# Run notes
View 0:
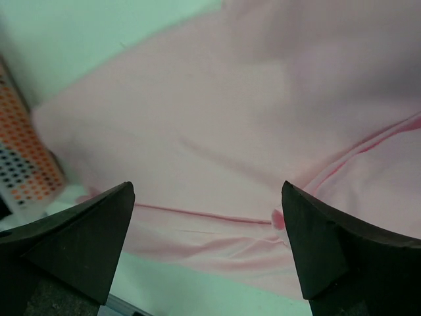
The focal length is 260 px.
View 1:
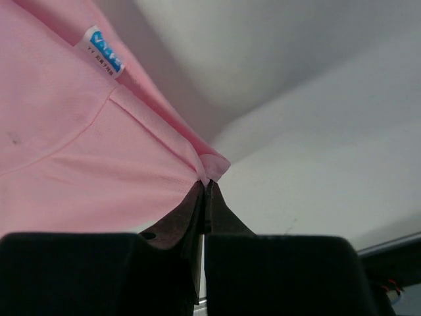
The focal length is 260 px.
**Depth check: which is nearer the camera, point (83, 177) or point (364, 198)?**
Point (83, 177) is in front.

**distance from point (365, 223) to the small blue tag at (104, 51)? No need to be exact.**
Roughly 26 centimeters in a straight line.

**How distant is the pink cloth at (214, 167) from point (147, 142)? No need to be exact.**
It comes to 4 centimeters.

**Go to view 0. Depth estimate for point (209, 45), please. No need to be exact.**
The depth is 22 centimeters.

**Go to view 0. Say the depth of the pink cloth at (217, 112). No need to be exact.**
It's 24 centimeters away.

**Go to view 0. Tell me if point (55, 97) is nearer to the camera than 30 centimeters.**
Nope

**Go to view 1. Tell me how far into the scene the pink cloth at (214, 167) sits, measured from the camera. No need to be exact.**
The camera is 16 centimeters from the pink cloth at (214, 167).

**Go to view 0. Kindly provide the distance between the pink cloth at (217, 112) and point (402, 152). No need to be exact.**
It comes to 15 centimeters.

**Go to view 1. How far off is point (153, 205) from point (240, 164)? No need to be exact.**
Looks like 7 centimeters.

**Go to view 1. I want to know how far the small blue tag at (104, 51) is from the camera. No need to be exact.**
It's roughly 14 centimeters from the lens.

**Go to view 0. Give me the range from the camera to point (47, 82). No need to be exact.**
The camera is 37 centimeters from point (47, 82).

